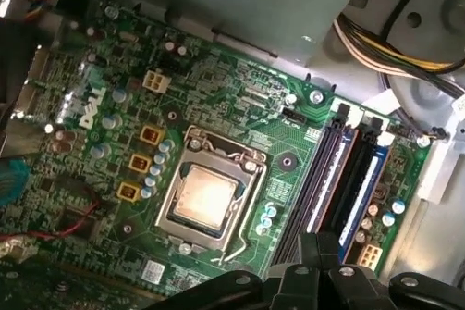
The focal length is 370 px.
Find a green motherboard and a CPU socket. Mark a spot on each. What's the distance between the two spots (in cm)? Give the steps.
Green motherboard: at (145, 107), depth ≈ 22.0 cm
CPU socket: at (219, 174), depth ≈ 21.9 cm
Offset in the image plane ≈ 6.0 cm
Depth offset = 22.0 - 21.9 = 0.1 cm
Distance = √(offset in the image plane² + depth offset²) = √(6.0² + 0.1²) = 6.0 cm
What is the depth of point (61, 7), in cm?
19.3
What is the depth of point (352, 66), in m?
0.234
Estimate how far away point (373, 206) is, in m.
0.217
